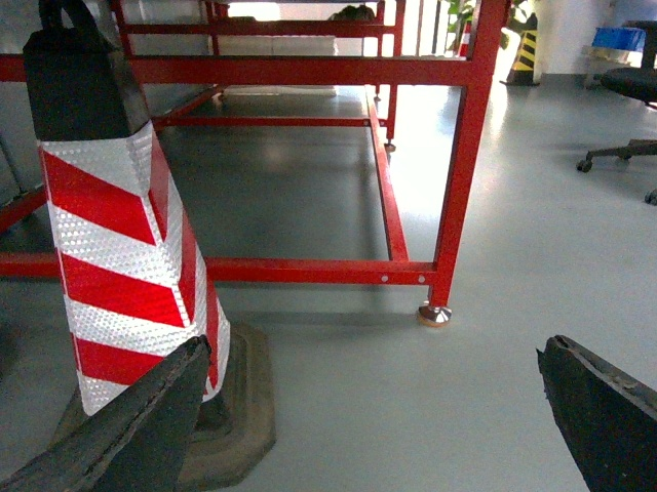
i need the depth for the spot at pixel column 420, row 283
36in
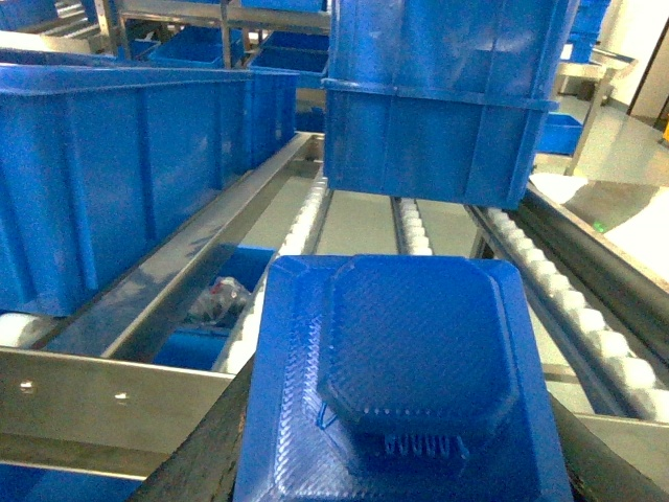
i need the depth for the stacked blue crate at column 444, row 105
25in
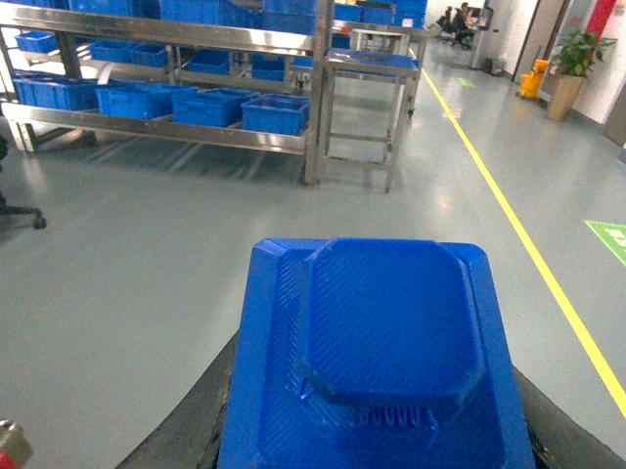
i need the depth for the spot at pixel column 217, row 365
3in
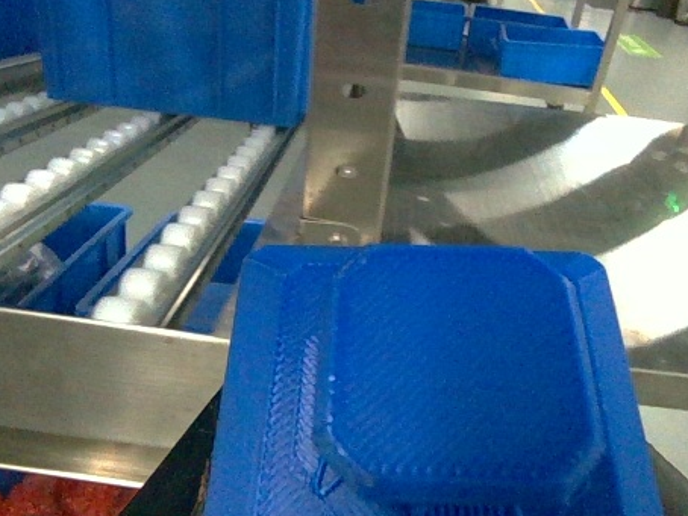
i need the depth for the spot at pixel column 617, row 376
3in
